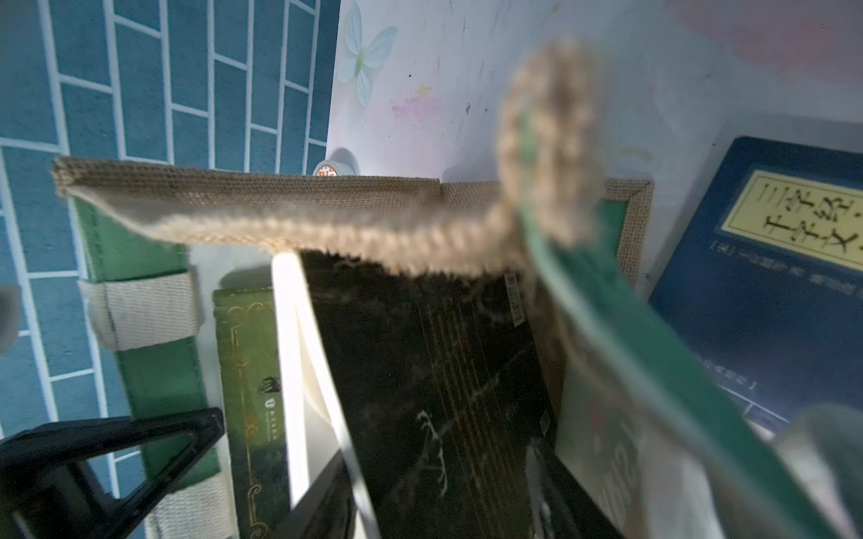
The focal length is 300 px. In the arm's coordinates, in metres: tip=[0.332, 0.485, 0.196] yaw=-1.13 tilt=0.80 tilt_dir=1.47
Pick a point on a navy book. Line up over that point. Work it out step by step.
Navy book: pixel (759, 289)
Spot straight below the gripper: (590, 334)
Gap right in the image ~ 0.082 m
Gap up in the image ~ 0.041 m
Image right, in the arm's axes = (cos(yaw), sin(yaw)) = (cos(-1.13), sin(-1.13)) = (0.427, -0.904)
Image up, in the arm's axes = (-sin(yaw), cos(yaw)) = (0.904, 0.427)
Move = gap right * image right + gap up * image up = 0.082 * (0.427, -0.904) + 0.041 * (0.904, 0.427) = (0.072, -0.057) m
Goal = tip + move = (0.332, 0.485) + (0.072, -0.057) = (0.404, 0.428) m
Distance to move = sqrt(0.072**2 + (-0.057)**2) = 0.092 m
Lined up before moving (within 0.02 m)? 0.092 >= 0.02, so no
